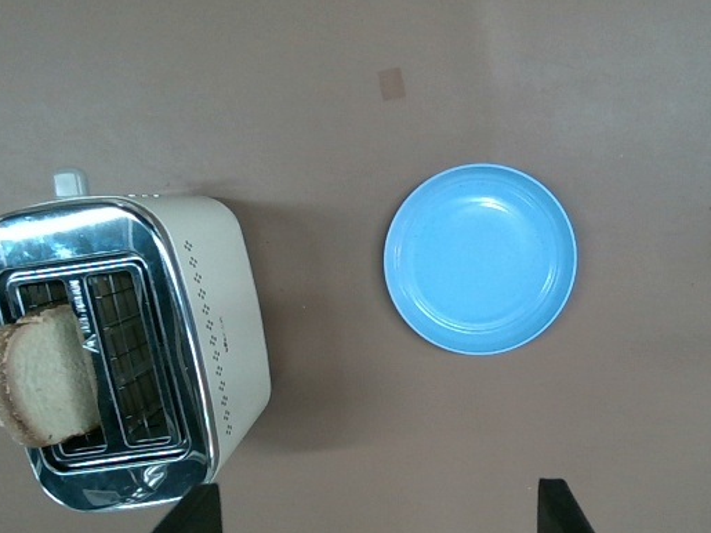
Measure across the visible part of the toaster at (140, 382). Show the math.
True size ~ 24.7 cm
Edges: (94, 196), (170, 500)
Apparent size = sqrt((170 - 94)**2 + (500 - 196)**2) = 313 px
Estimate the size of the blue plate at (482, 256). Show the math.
True size ~ 20.0 cm
Edges: (384, 259), (576, 259)
Apparent size = 576 - 384 = 192 px
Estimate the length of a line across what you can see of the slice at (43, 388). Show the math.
True size ~ 9.6 cm
Edges: (18, 320), (63, 441)
Apparent size = sqrt((63 - 18)**2 + (441 - 320)**2) = 129 px
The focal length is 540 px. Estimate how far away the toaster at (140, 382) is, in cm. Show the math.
Depth = focal length * true size / apparent size = 540 * 24.7 / 313 = 42.6 cm
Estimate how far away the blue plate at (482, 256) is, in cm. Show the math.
Depth = focal length * true size / apparent size = 540 * 20.0 / 192 = 56.2 cm
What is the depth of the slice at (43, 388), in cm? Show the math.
Depth = focal length * true size / apparent size = 540 * 9.6 / 129 = 40.2 cm
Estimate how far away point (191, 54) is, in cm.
53.9
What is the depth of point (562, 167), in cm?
55.9
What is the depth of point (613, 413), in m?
0.607
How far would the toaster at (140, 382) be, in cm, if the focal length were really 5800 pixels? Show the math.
Depth = focal length * true size / apparent size = 5800 * 24.7 / 313 = 457.7 cm
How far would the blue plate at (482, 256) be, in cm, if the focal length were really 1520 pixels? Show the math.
Depth = focal length * true size / apparent size = 1520 * 20.0 / 192 = 158.3 cm
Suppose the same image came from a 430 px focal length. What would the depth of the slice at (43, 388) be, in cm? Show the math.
Depth = focal length * true size / apparent size = 430 * 9.6 / 129 = 32.0 cm
